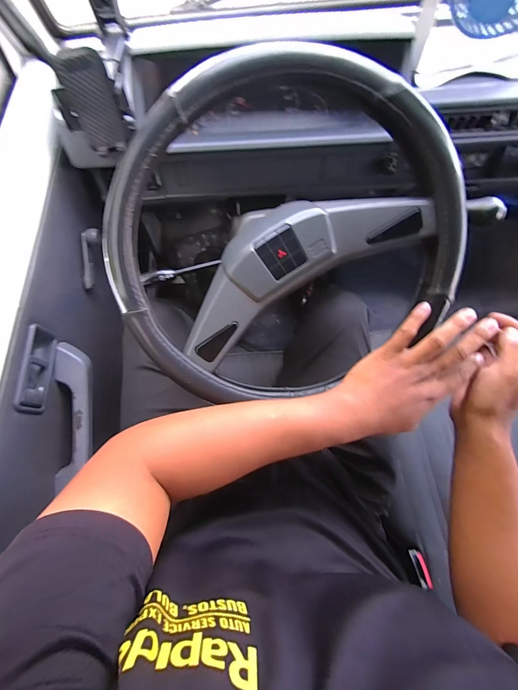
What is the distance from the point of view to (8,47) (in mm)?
372

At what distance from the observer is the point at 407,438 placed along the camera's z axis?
1.875 feet

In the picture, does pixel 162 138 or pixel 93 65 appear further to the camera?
pixel 93 65

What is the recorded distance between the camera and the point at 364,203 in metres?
0.35

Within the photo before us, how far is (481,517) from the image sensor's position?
0.37 m

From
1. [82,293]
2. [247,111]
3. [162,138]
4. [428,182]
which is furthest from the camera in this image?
[82,293]

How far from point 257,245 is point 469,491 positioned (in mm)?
375

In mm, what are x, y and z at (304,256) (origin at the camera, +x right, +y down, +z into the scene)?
(52, -108, 361)

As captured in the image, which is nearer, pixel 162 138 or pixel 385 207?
pixel 162 138

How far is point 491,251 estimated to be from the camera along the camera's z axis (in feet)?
3.52

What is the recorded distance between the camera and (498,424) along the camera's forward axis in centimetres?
36.8

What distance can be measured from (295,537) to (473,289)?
1124 mm

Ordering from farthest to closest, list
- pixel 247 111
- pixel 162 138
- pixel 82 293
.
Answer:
pixel 82 293 → pixel 247 111 → pixel 162 138

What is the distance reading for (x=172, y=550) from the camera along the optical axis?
0.27 m

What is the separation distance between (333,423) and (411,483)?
13.28 inches

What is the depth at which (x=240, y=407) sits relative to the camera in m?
0.32

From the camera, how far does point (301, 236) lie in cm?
35.7

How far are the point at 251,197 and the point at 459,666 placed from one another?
62.3 centimetres

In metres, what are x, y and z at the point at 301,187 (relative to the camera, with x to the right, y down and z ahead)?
(0.076, -0.295, 0.555)

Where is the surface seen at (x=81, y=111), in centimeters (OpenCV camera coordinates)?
(-23.7, -31.3, 37.0)

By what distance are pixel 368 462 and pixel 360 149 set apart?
0.50m

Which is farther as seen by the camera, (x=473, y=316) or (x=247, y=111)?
(x=247, y=111)

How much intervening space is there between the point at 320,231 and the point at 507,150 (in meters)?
0.43
